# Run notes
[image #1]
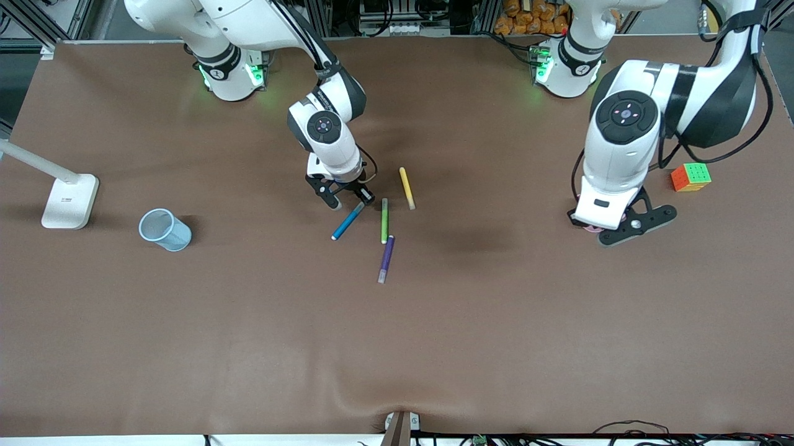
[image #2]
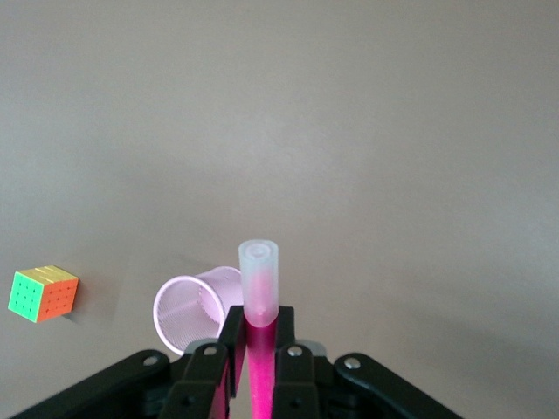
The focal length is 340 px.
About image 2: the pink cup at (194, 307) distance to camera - 455 mm
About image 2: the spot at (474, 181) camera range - 374 mm
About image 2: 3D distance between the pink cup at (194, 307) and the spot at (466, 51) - 454 mm
